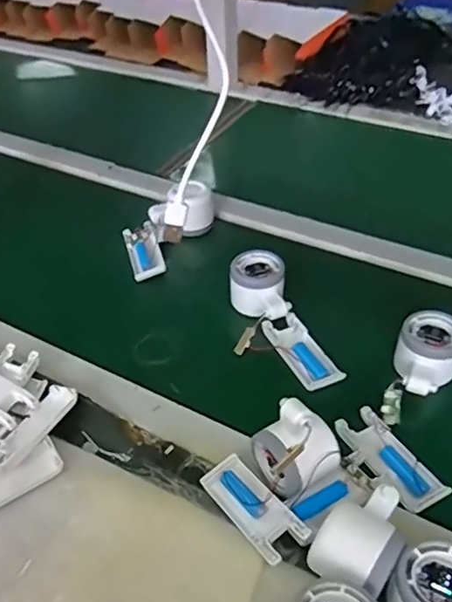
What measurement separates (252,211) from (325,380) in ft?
1.02

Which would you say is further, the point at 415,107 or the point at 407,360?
the point at 415,107

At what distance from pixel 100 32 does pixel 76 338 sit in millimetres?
825

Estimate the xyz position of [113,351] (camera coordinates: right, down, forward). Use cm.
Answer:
(-15.1, 6.8, 75.0)

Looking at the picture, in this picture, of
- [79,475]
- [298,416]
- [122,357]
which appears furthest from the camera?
[122,357]

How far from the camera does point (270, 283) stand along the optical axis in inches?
24.30

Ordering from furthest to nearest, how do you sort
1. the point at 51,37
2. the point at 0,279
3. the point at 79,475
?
1. the point at 51,37
2. the point at 0,279
3. the point at 79,475

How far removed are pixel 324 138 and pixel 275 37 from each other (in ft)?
0.87

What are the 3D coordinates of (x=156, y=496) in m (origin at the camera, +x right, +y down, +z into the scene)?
(-0.057, 0.161, 0.453)

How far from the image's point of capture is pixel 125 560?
43.2 centimetres

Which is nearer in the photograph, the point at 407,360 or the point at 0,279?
the point at 407,360

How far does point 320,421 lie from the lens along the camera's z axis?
45.9 cm

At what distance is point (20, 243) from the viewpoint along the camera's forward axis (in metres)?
0.84

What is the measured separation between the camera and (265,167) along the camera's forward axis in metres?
1.00

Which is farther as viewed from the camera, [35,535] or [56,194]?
[56,194]

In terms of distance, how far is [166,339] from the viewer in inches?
24.45

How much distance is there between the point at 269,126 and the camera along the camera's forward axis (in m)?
1.01

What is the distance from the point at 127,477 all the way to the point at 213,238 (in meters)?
0.40

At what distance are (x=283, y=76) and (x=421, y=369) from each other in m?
0.77

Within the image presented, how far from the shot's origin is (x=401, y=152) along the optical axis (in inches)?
35.96

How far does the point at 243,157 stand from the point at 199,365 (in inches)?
19.98

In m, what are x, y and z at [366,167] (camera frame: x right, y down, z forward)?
(0.218, -0.205, 0.940)

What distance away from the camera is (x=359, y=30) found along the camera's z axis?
1185mm
